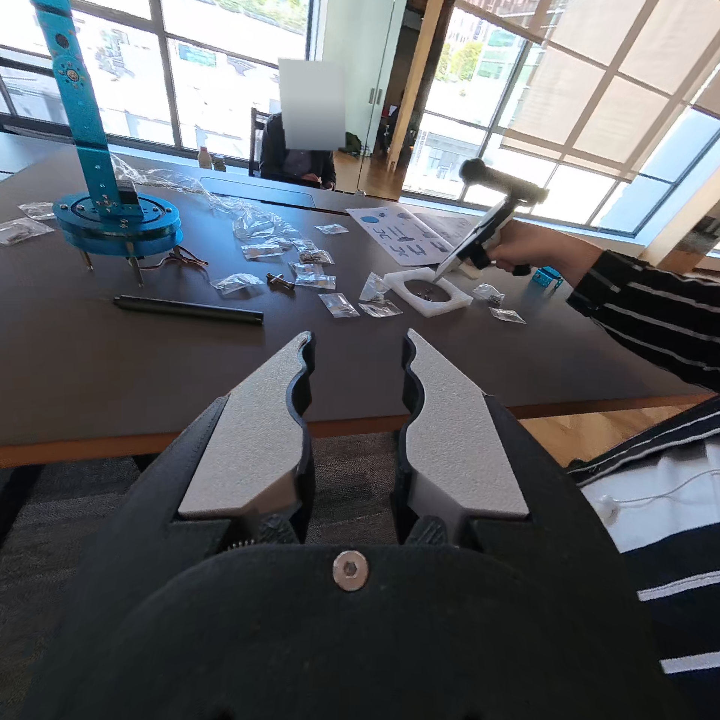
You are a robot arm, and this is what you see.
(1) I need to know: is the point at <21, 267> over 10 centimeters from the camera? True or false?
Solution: True.
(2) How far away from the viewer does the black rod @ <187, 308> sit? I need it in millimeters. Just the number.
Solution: 352
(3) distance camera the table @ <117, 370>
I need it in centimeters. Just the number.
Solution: 28.6
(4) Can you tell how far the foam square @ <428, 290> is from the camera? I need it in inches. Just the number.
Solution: 21.6
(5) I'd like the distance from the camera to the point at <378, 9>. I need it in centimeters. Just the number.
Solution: 222.1
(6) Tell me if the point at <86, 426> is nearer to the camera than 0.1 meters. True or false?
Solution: False.
